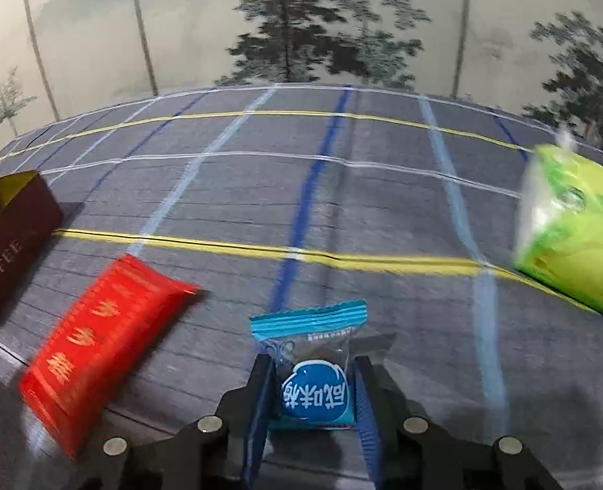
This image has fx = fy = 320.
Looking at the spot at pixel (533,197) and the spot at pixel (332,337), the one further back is the spot at pixel (533,197).
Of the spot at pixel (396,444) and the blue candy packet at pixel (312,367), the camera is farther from the blue candy packet at pixel (312,367).
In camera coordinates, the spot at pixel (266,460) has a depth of 9.8cm.
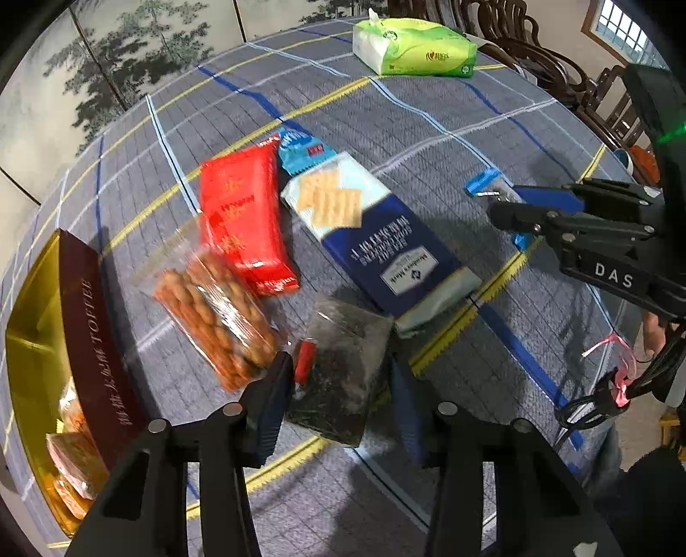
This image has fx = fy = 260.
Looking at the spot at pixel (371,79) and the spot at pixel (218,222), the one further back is the spot at pixel (371,79).
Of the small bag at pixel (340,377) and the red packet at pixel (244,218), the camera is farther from the red packet.
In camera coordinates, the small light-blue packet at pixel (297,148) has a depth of 15.5cm.
